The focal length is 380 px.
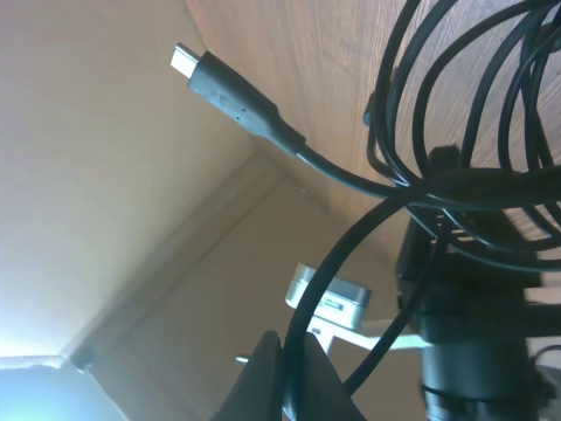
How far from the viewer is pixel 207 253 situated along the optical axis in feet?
3.383

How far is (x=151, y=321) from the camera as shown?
1.020 metres

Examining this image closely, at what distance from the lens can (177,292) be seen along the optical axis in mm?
1023

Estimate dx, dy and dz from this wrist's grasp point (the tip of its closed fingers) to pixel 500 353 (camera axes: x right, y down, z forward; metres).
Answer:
(0.105, 0.035, 0.085)

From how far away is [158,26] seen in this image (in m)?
0.575

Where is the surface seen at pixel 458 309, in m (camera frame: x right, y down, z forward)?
(0.086, 0.048, 0.180)

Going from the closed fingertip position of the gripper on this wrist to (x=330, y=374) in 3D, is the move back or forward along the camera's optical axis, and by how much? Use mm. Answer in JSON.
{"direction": "back", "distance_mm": 26}

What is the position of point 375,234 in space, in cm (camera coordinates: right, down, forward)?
(20.9, 5.2, 82.3)

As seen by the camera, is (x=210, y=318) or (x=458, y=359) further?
(x=210, y=318)

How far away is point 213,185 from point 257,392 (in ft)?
3.231

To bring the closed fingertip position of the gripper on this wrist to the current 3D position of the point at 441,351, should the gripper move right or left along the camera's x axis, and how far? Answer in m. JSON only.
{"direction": "right", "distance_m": 0.080}

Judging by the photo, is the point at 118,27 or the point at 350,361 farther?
the point at 350,361

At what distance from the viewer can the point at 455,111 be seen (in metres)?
0.312

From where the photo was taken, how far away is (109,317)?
3.422ft

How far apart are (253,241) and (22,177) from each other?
0.555 meters

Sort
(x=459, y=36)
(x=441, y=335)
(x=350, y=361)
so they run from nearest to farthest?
(x=441, y=335) < (x=459, y=36) < (x=350, y=361)

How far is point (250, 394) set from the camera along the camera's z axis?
0.205 ft

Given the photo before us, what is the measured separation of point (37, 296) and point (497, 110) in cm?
88.2

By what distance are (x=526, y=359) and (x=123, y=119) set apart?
2.131 ft

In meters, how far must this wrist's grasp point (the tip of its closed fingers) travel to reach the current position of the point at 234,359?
0.938

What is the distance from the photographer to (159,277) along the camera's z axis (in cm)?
104.0

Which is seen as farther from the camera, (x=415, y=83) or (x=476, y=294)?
(x=415, y=83)

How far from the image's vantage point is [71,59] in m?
0.512

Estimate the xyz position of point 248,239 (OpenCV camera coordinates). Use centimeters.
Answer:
(-8.5, 7.7, 101.9)

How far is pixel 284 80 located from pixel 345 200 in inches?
13.04

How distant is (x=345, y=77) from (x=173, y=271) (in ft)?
2.600

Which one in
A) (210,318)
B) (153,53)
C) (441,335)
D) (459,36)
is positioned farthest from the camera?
(210,318)
